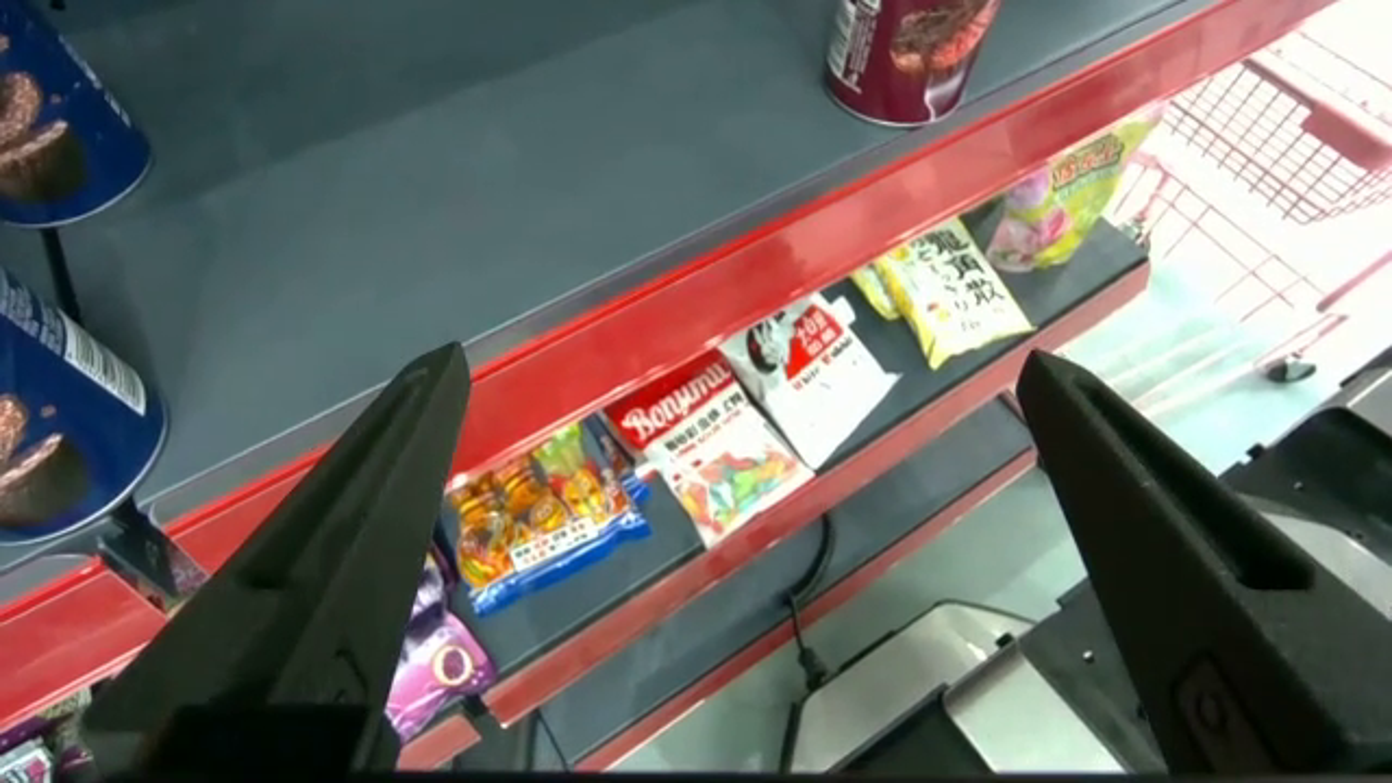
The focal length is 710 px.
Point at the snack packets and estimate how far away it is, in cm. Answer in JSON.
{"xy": [718, 436], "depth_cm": 67.7}
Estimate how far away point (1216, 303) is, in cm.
133.3
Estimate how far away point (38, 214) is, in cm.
29.2
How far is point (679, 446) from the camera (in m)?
0.67
